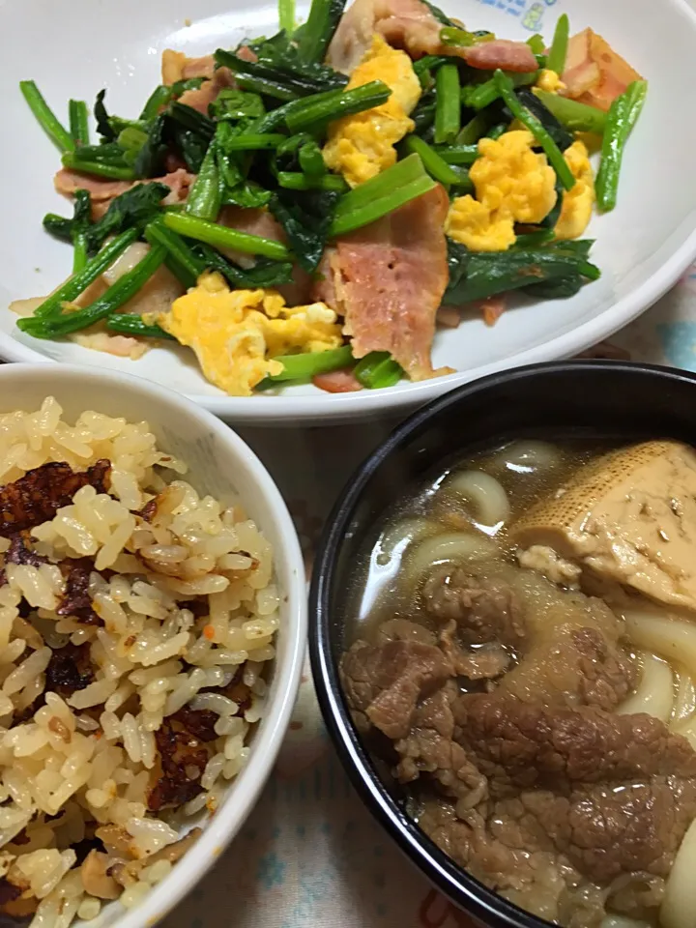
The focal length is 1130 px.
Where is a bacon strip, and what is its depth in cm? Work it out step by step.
Pixel: (396, 282)
Edge pixels: (387, 350), (408, 203)
Span in pixels = sqrt((408 - 387)^2 + (350 - 203)^2) = 148 px
Real span: about 4.3 cm
Depth = focal length * real span / span in pixels = 1130 * 4.3 / 148 = 32.8 cm
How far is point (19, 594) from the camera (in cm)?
23.1
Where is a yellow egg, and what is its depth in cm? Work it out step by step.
Pixel: (246, 332)
Edge pixels: (159, 324), (341, 337)
Span in pixels = sqrt((341 - 159)^2 + (337 - 324)^2) = 182 px
Real span: about 5.1 cm
Depth = focal length * real span / span in pixels = 1130 * 5.1 / 182 = 31.7 cm
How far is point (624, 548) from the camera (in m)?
0.263
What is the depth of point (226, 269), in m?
0.329
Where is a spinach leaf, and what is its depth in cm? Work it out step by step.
Pixel: (516, 272)
Edge pixels: (450, 277), (594, 266)
Span in pixels = sqrt((594 - 450)^2 + (277 - 266)^2) = 144 px
Real span: about 4.2 cm
Depth = focal length * real span / span in pixels = 1130 * 4.2 / 144 = 33.0 cm
